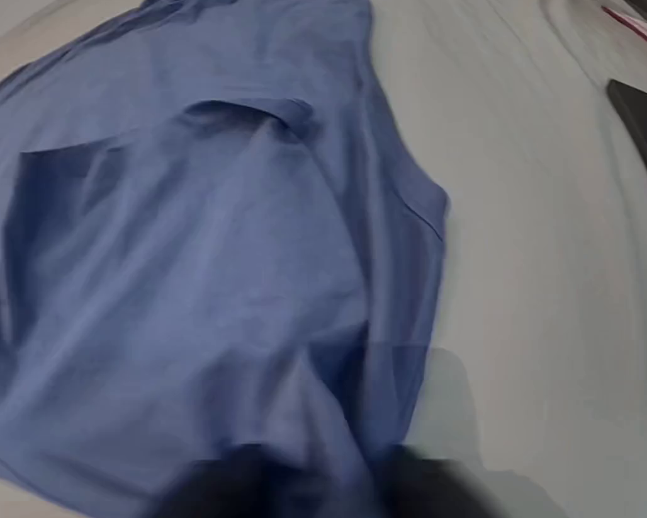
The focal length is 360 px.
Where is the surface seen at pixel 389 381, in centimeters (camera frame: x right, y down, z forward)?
(2.2, 4.0, 11.2)

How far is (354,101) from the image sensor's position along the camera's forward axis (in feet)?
0.619

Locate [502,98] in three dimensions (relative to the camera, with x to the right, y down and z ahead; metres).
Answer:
(0.106, -0.099, 0.186)

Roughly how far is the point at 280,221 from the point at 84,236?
0.123 m

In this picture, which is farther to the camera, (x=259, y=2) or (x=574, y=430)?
(x=259, y=2)

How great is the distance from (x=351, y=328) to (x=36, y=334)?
17.5 centimetres

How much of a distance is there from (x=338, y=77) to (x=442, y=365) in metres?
0.176

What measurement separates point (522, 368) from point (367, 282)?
0.066 m

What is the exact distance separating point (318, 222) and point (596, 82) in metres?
0.255

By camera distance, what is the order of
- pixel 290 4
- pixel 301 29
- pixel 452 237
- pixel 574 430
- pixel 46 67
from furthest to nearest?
pixel 46 67 > pixel 290 4 > pixel 301 29 > pixel 452 237 > pixel 574 430

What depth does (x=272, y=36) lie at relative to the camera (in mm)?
248

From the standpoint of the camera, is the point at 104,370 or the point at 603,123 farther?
the point at 603,123

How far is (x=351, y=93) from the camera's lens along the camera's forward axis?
0.632ft

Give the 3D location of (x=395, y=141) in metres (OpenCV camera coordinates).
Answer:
(0.035, -0.058, 0.168)

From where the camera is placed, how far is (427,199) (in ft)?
0.484

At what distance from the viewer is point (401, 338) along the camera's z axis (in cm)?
11.9

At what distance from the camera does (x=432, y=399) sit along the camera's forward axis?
10.8 cm

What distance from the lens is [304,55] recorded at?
0.735 ft

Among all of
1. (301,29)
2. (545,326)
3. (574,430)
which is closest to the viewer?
(574,430)

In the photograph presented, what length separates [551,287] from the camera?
12.3 cm

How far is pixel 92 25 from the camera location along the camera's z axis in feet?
1.192

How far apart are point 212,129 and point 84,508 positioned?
8.47 inches

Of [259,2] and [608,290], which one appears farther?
[259,2]
